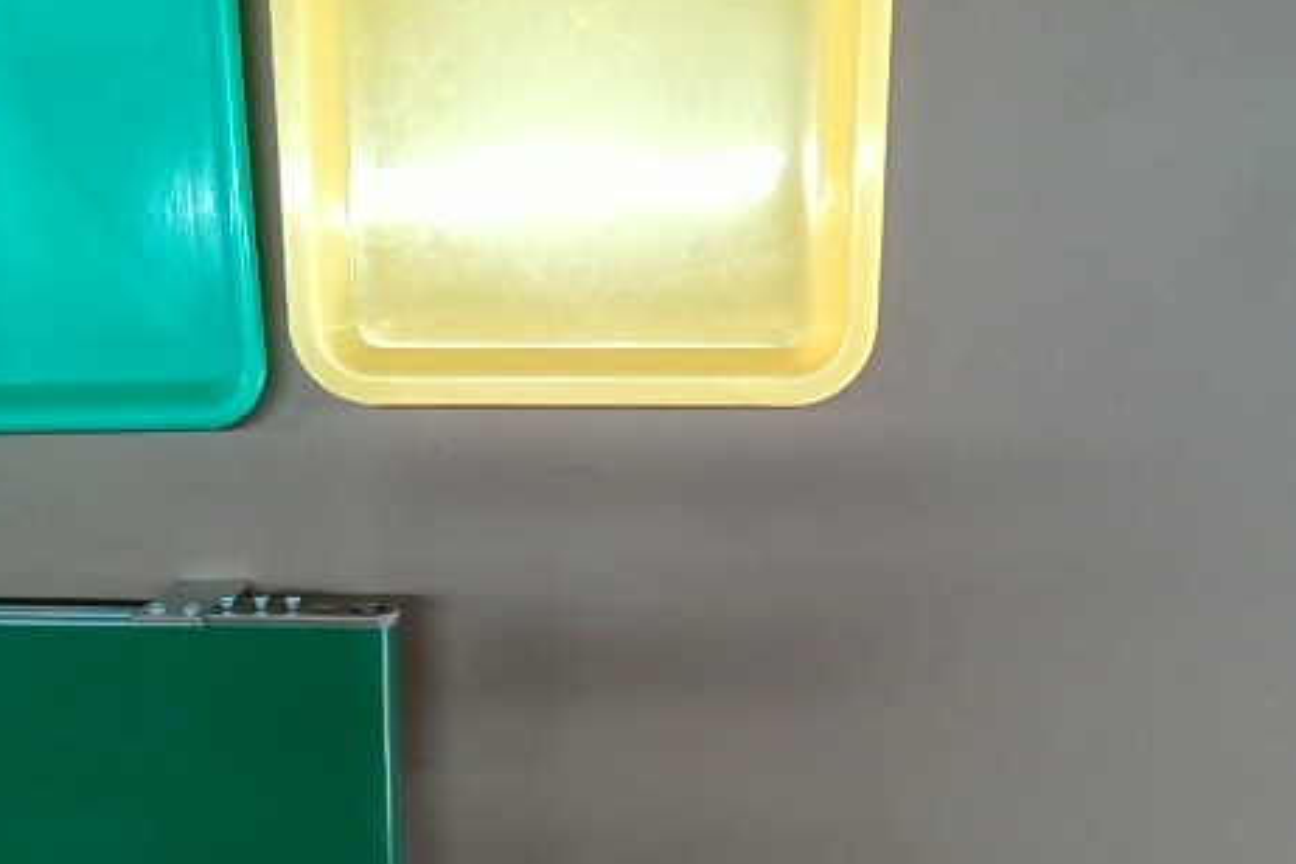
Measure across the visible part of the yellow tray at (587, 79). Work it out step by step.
Physical span ~ 26.4 cm
Opposite edges: (279, 130), (882, 130)
Span in pixels = 882 - 279 = 603 px
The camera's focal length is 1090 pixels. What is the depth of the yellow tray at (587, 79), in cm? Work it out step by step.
Distance from the camera = focal length * physical span / span in pixels = 1090 * 26.4 / 603 = 47.7 cm
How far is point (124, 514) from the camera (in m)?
0.530
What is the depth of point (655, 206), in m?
0.504
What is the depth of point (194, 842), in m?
0.493
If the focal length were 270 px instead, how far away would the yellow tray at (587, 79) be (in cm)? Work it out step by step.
Distance from the camera = focal length * physical span / span in pixels = 270 * 26.4 / 603 = 11.8 cm
